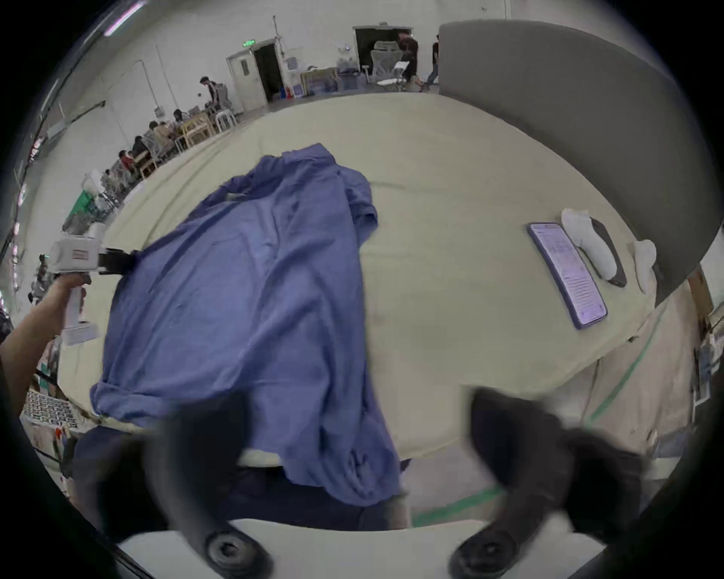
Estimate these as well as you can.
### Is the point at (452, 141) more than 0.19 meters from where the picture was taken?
Yes

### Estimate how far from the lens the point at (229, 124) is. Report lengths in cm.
302.6 centimeters

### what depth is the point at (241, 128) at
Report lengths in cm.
70.3 centimeters

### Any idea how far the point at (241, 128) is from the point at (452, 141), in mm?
925 millimeters

